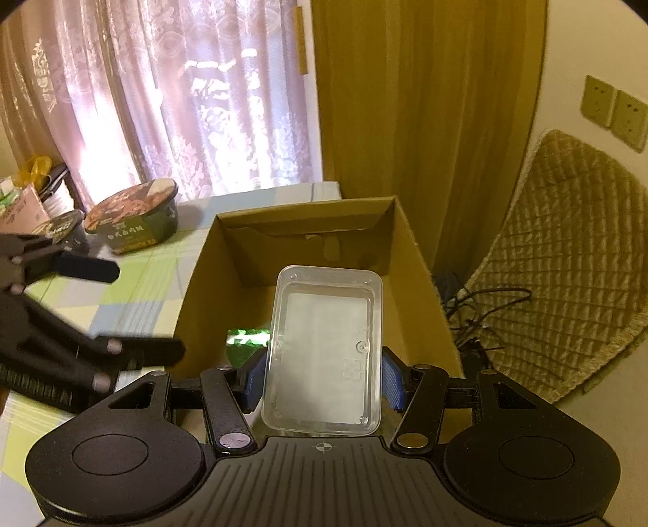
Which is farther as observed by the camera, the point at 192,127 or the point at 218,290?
the point at 192,127

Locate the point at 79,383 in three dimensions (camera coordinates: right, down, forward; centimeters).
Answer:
(-9.0, 3.8, 7.9)

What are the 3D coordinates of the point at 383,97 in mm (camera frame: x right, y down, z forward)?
(110, -342, 487)

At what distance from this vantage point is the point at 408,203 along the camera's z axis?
26.60 inches

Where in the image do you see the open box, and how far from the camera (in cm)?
[421,284], 26.1 cm

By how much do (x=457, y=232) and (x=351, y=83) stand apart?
1.592 ft

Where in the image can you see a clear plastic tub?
[324,349]

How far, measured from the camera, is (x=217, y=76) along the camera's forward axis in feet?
3.48

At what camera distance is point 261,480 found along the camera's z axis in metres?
0.04

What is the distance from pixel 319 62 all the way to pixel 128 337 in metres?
0.52

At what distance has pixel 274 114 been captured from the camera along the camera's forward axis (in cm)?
123.3

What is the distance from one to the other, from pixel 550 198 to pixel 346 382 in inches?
23.45

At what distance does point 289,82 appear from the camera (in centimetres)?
112.1

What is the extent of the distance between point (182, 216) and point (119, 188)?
1168mm

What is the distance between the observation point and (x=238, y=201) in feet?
1.92

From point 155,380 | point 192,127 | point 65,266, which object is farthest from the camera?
point 192,127

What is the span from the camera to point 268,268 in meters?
0.39

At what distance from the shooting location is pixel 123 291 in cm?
43.4

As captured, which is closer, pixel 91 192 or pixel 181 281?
pixel 181 281
